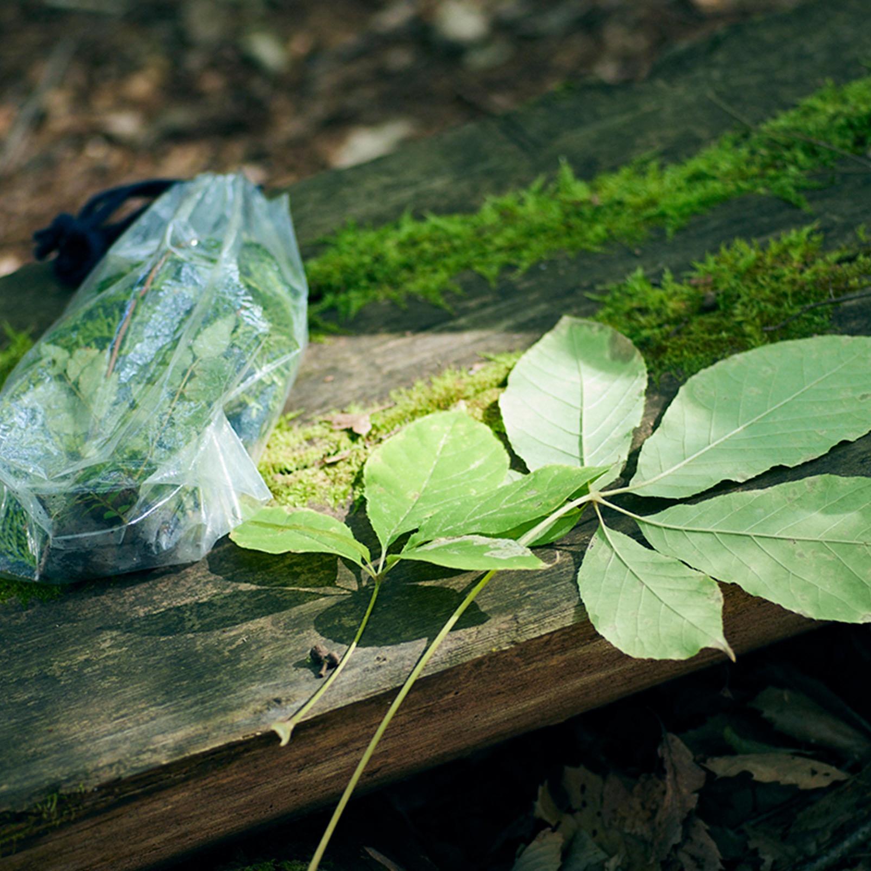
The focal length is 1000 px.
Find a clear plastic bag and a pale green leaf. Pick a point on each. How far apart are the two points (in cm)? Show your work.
Clear plastic bag: pixel (144, 395), depth ~ 37.9 cm
Pale green leaf: pixel (821, 547), depth ~ 32.7 cm
Offset in the image plane ~ 24.3 cm
Depth offset = 37.9 - 32.7 = 5.2 cm
Distance = sqrt(offset in the image plane**2 + depth offset**2) = sqrt(24.3**2 + 5.2**2) = 24.9 cm
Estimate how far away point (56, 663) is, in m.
0.354
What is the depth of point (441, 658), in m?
0.341
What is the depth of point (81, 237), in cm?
50.8
